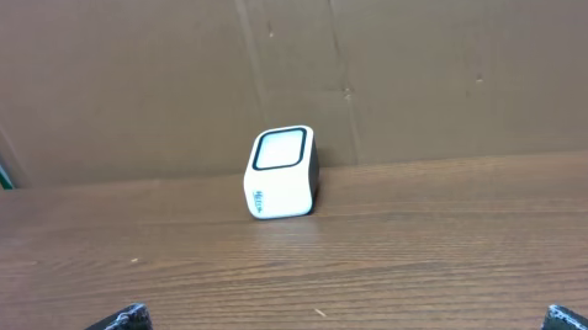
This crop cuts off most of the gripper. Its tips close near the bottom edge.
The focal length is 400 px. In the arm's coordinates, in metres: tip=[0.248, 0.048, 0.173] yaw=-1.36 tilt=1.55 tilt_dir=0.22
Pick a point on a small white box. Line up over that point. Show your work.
Small white box: at (282, 170)
Spot straight below the gripper: below the picture
Gap right in the picture: about -0.110 m
Gap up in the picture: about 0.410 m
Picture right, in the arm's axes = (cos(yaw), sin(yaw)) = (cos(-1.36), sin(-1.36)) = (0.209, -0.978)
Picture up, in the arm's axes = (-sin(yaw), cos(yaw)) = (0.978, 0.209)
Move = gap right * picture right + gap up * picture up = -0.110 * (0.209, -0.978) + 0.410 * (0.978, 0.209) = (0.378, 0.193) m
New position = tip + move = (0.248, 0.048) + (0.378, 0.193) = (0.626, 0.241) m
Distance to move = sqrt(0.378^2 + 0.193^2) = 0.424 m
Lined up before moving (within 0.02 m)? 0.424 >= 0.02, so no
